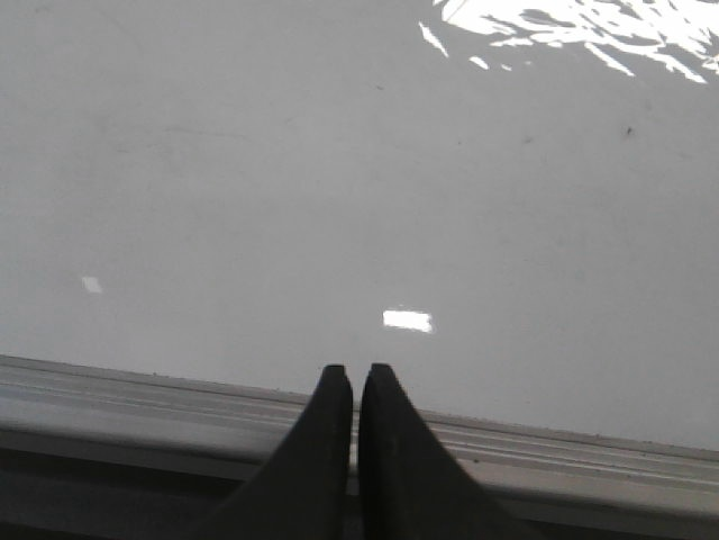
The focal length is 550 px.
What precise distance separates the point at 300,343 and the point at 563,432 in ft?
0.276

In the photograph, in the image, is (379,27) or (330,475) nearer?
(330,475)

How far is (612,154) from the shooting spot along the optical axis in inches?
6.77

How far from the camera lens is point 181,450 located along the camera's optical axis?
158mm

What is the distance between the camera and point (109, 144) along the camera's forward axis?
170mm

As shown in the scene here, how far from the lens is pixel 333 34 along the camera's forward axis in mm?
172

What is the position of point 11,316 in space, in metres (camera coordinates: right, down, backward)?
(-0.105, 0.021, -0.168)

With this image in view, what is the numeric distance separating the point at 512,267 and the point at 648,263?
0.041 m

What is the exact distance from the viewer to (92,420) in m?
0.157

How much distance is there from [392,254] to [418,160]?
0.030 meters

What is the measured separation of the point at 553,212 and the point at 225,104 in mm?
106

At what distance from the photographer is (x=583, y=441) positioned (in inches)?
6.66

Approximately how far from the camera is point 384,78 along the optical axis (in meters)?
0.172

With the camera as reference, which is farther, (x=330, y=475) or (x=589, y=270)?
(x=589, y=270)

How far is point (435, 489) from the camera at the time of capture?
0.071 meters

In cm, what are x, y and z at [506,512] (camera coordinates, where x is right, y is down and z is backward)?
(1.7, 3.2, -6.7)

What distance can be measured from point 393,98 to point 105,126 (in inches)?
3.49

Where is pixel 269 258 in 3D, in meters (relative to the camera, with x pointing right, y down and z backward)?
(-0.028, 0.003, -0.170)

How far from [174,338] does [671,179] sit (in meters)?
0.159

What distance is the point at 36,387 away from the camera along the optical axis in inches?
6.32

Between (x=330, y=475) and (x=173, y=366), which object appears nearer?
(x=330, y=475)
